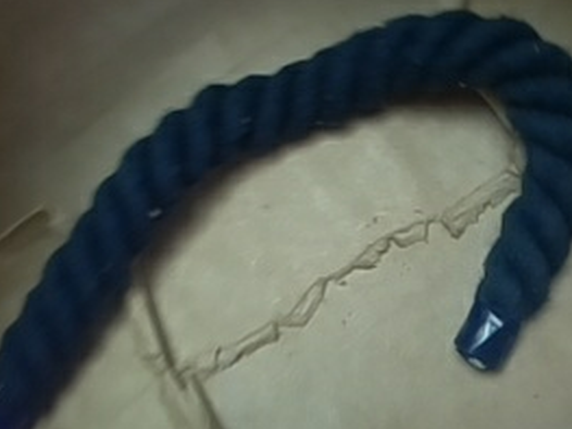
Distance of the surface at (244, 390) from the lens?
17 centimetres
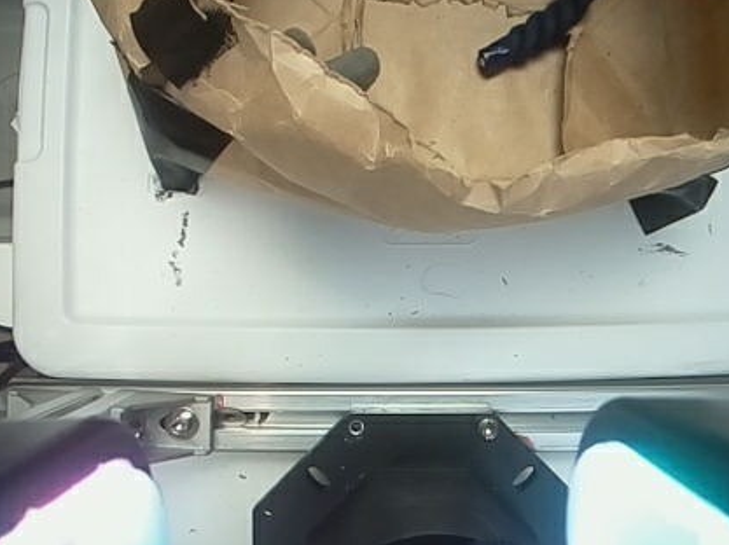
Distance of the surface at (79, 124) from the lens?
28 centimetres
